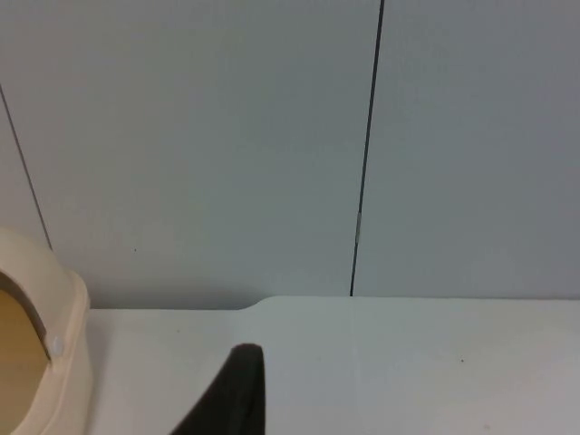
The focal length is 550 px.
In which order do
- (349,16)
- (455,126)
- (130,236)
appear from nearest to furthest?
(349,16) → (455,126) → (130,236)

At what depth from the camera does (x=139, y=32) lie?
51.9 cm

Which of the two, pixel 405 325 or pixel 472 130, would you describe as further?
pixel 405 325

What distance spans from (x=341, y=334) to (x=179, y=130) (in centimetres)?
31.4

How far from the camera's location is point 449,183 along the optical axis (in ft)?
2.05

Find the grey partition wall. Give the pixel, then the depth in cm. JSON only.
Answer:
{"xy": [226, 135], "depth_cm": 58.7}

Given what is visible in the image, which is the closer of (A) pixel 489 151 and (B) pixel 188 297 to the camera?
(A) pixel 489 151

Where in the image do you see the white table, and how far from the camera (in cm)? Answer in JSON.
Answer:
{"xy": [407, 362], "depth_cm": 65.4}

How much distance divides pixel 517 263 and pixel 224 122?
406mm

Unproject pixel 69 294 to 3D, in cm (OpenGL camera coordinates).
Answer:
(-21.9, -6.1, -55.4)

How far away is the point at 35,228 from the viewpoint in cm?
67.2

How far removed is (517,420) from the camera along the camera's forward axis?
59.1 centimetres

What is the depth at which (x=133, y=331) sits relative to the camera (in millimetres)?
695

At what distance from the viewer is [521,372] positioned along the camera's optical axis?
644mm

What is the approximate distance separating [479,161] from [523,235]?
5.05 inches

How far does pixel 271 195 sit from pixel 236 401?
0.54 meters

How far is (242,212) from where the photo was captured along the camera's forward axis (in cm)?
65.3

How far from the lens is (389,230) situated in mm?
669

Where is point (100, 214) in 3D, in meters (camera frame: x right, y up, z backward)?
(-0.224, 0.023, -0.658)

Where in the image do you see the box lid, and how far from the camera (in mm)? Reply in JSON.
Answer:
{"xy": [41, 308], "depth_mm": 488}
